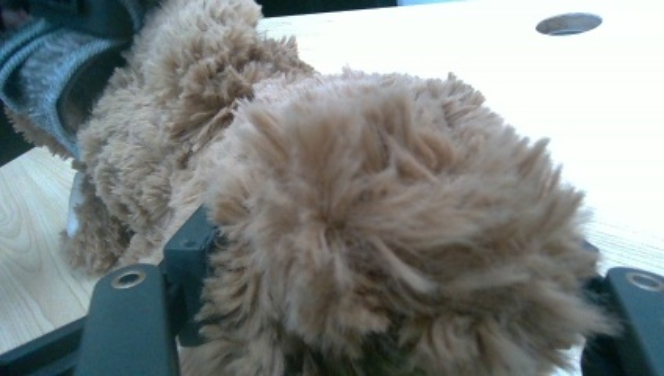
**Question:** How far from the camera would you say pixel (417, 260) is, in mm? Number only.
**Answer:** 63

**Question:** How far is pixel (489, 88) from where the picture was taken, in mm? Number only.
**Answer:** 270

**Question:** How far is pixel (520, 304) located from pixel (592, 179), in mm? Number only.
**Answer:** 160

